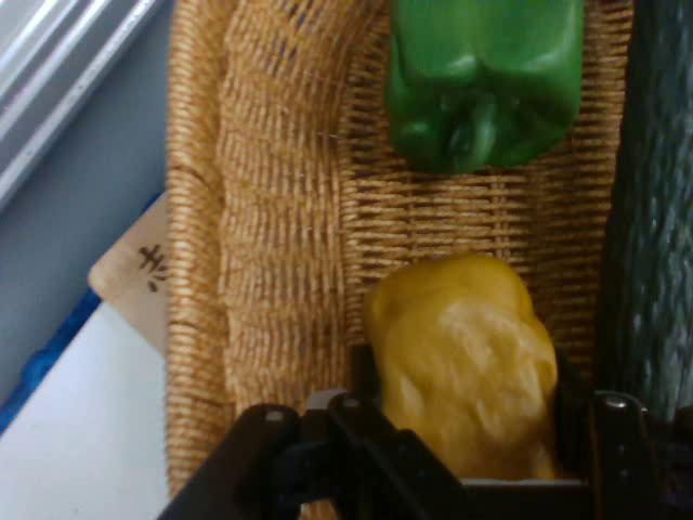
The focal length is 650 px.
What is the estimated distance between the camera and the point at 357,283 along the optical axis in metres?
0.22

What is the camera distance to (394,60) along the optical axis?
7.46 inches

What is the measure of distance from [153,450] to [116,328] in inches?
1.90

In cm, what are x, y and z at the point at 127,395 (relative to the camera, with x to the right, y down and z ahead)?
(-8.3, 5.2, 25.0)

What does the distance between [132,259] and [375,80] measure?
0.376ft

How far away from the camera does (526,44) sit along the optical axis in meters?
0.18

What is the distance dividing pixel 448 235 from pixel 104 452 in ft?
0.49

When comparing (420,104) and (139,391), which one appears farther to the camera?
(139,391)

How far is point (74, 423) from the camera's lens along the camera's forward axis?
0.25 meters

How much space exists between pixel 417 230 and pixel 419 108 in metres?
0.04

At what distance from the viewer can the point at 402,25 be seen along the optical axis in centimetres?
18.6

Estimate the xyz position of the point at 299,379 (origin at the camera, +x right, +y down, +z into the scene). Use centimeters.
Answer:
(-1.5, 3.9, 21.1)

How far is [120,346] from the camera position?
25.3cm

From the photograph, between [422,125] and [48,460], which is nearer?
[422,125]

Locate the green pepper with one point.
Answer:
(481, 77)

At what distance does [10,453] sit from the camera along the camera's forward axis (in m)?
0.25

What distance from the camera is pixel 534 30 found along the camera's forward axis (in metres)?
0.18

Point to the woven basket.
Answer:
[271,238]

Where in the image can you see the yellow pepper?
(465, 363)

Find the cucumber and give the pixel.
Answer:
(654, 216)

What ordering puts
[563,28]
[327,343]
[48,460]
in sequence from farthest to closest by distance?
[48,460] > [327,343] > [563,28]
